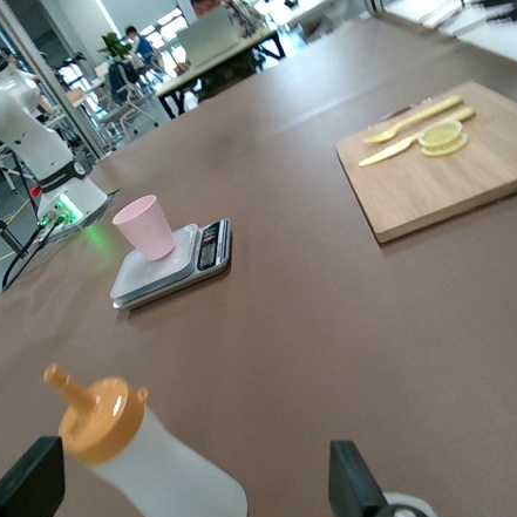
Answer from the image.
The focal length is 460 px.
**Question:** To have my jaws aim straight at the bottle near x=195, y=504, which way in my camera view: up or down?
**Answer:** down

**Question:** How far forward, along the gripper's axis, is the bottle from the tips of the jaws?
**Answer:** approximately 5.8 inches

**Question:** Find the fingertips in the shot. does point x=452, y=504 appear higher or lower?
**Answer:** lower

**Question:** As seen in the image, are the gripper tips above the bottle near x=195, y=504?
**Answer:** yes

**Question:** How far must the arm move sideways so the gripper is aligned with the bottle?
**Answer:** left: 0.5 inches

